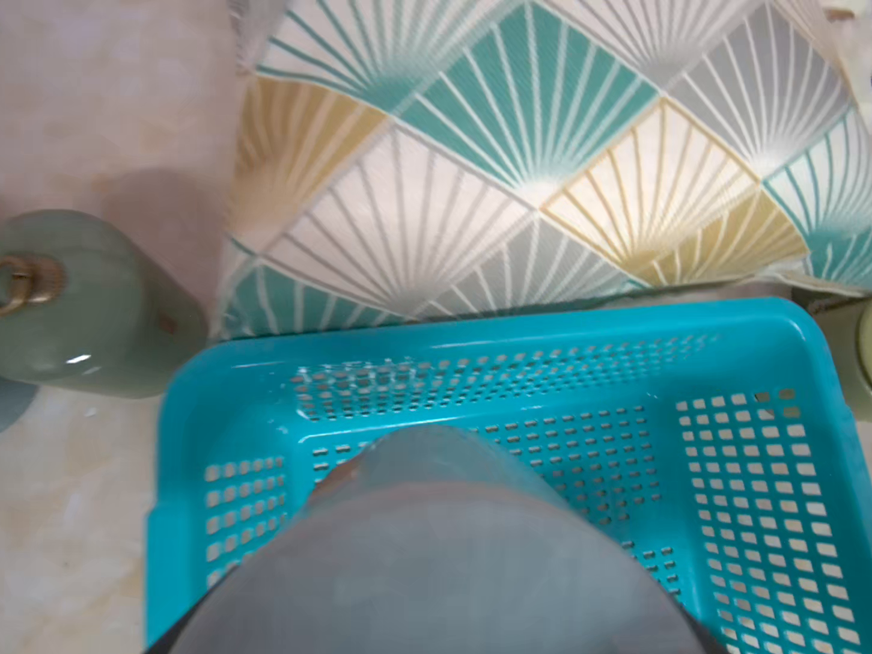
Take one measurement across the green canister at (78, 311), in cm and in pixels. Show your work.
Actual size ≈ 7.7 cm
Edges: (67, 387), (93, 216)
Apparent size = √((93 - 67)² + (387 - 216)²) = 173 px
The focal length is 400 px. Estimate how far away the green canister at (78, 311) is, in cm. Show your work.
Distance = focal length × actual size / apparent size = 400 × 7.7 / 173 = 17.8 cm
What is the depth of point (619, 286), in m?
0.227
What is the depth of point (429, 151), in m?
0.166
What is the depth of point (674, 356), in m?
0.264
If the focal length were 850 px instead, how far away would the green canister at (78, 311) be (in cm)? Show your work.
Distance = focal length × actual size / apparent size = 850 × 7.7 / 173 = 37.8 cm
